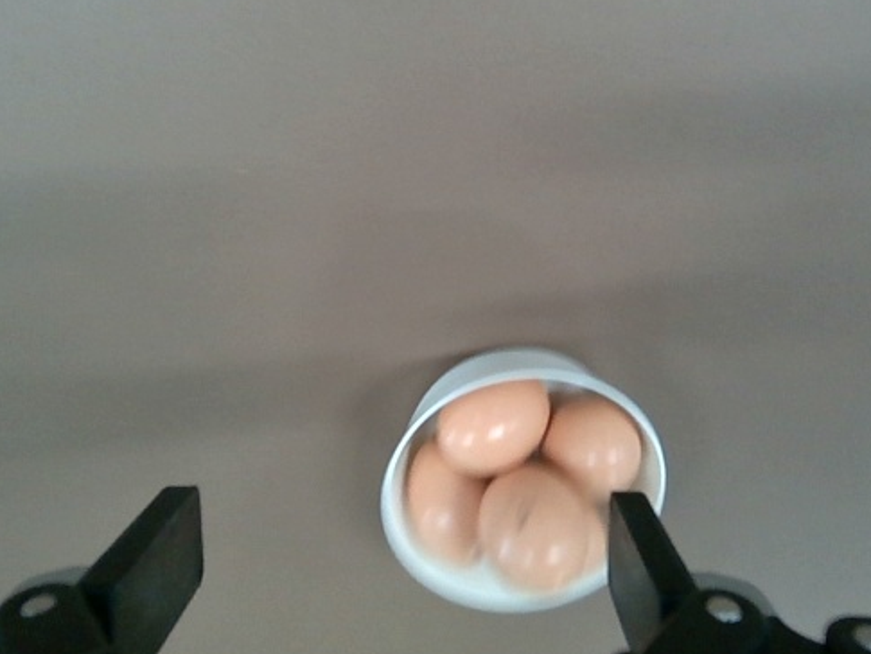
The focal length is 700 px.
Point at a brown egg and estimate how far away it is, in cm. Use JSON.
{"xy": [491, 430], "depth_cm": 27.6}
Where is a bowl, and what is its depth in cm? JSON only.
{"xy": [475, 586], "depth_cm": 29.9}
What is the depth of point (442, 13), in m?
0.268
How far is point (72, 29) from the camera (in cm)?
26.3
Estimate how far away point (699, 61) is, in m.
0.279
